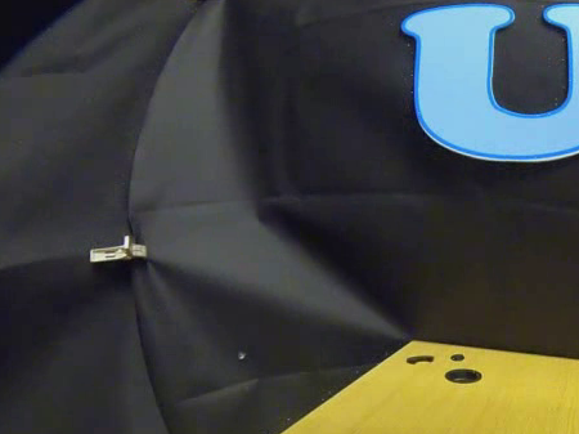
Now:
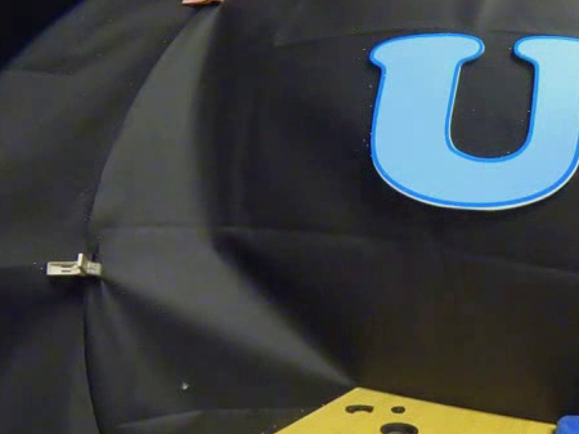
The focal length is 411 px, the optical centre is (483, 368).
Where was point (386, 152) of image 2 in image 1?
[432, 114]
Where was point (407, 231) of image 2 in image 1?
[458, 186]
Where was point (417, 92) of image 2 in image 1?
[455, 58]
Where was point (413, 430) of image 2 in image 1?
[476, 375]
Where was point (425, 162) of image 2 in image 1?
[472, 121]
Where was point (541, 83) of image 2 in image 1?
[574, 45]
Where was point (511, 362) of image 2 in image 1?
[567, 305]
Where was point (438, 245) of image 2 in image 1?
[489, 198]
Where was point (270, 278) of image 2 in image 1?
[322, 242]
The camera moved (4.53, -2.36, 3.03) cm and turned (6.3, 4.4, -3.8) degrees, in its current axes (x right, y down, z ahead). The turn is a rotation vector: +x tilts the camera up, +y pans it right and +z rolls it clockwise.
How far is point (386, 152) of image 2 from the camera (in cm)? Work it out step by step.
In image 1: (432, 114)
Lens distortion: too large to triangulate
Depth by eye ≈ 47.9 cm
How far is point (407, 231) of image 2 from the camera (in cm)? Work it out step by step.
In image 1: (458, 186)
Lens distortion: too large to triangulate
Depth by eye ≈ 54.0 cm
